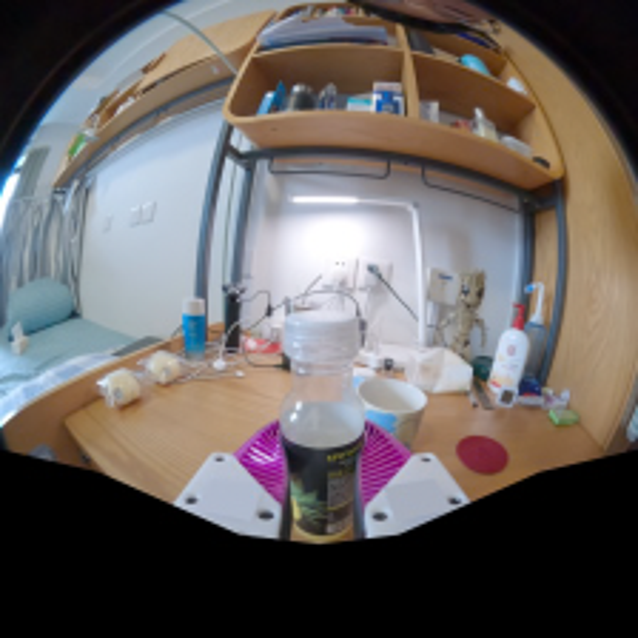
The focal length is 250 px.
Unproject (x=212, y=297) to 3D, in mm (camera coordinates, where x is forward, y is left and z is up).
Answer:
(737, 344, 63)

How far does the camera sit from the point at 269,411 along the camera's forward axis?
343 millimetres

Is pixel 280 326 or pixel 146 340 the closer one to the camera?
pixel 280 326

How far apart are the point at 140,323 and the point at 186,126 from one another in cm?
84.5

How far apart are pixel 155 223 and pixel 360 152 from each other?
773 mm

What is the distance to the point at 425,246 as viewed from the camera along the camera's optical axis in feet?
2.018

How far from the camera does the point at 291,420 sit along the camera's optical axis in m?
0.106

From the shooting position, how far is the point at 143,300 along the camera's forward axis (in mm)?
807

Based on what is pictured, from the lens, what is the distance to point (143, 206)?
29.38 inches

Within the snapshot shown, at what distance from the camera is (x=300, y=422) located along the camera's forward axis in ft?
0.339

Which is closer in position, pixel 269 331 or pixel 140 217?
pixel 269 331

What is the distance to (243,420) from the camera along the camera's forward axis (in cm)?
31.1

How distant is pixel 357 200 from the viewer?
54.9 centimetres

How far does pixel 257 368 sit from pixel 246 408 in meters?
0.148

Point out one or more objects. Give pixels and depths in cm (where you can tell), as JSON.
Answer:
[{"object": "red lid", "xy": [485, 451], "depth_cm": 24.7}, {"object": "wooden desk", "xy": [200, 422], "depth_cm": 28.5}, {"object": "white cup", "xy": [391, 408]}, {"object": "clear plastic bottle", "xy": [323, 428]}, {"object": "red cap", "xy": [519, 314], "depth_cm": 38.7}, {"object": "blue can", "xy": [195, 328], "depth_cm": 45.0}]

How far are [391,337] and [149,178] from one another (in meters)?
1.120

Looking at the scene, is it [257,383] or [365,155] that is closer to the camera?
[257,383]

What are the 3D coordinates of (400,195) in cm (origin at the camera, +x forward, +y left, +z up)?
(59.9, -21.8, 33.6)
